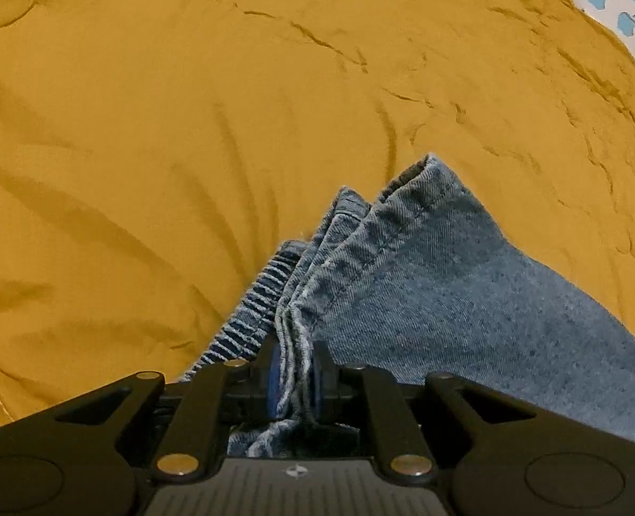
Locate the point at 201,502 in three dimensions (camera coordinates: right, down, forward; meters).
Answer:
(-0.018, 0.039, 0.053)

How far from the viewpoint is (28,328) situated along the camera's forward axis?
0.413 feet

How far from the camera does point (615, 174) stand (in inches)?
20.67

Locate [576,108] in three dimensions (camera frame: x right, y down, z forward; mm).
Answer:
(521, -294, 635)

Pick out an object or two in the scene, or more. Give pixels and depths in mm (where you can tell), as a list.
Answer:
- bed [107, 111]: 201 mm
- denim jeans [443, 293]

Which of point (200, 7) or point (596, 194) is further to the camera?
point (596, 194)

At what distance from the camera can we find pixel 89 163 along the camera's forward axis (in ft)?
0.59

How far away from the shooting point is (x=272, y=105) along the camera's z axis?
263 millimetres

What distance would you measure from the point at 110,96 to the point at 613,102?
3.989 feet

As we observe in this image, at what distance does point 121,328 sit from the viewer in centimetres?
14.9

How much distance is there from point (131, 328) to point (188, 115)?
0.14 meters

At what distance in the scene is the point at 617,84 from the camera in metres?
0.88

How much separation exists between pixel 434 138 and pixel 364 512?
1.073ft

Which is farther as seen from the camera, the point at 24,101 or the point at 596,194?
the point at 596,194

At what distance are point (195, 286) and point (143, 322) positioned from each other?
0.03m

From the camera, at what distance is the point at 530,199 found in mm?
345

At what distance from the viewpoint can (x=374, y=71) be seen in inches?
13.96

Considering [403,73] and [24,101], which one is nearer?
[24,101]
